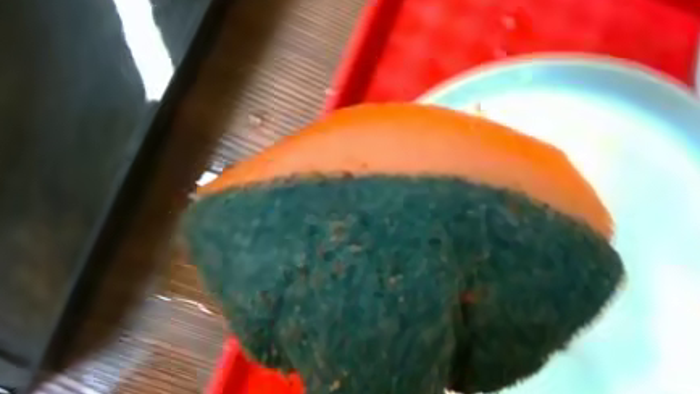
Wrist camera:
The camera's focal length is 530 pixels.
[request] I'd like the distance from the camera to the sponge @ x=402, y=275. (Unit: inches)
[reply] ~2.6 in
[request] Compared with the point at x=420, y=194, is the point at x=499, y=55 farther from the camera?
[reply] yes
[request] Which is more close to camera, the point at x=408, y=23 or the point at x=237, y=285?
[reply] the point at x=237, y=285
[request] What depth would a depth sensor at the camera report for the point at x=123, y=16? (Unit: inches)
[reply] ~9.2 in
